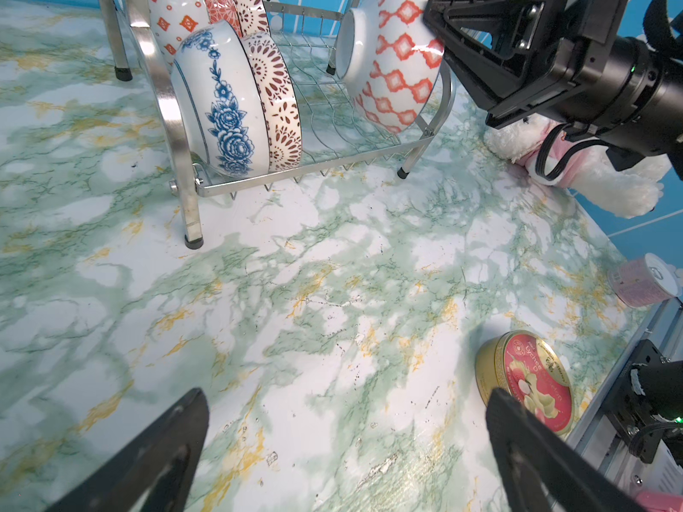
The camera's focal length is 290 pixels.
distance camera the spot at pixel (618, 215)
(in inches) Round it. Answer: 21 inches
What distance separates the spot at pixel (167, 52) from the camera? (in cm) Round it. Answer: 25 centimeters
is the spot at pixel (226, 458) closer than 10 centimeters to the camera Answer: no
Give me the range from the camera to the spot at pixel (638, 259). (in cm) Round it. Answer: 51 centimeters
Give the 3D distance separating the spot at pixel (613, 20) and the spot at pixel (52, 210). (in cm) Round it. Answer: 43 centimeters
